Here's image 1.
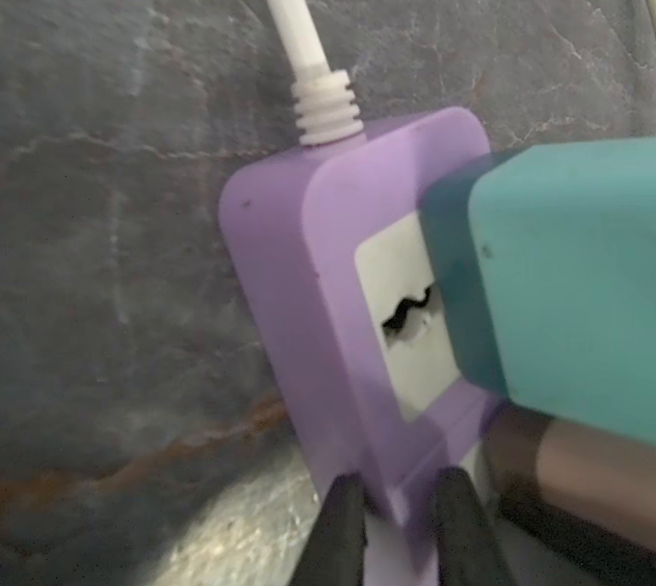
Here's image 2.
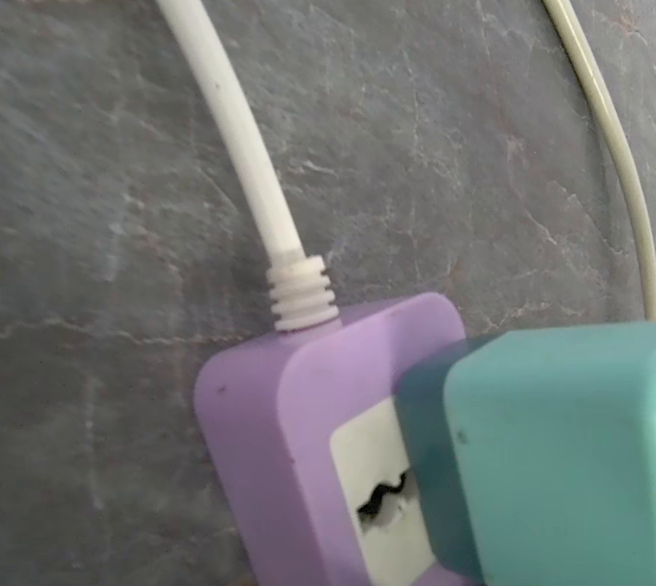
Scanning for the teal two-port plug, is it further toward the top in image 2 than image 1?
No
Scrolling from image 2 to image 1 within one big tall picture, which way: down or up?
Down
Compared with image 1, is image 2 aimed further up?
Yes
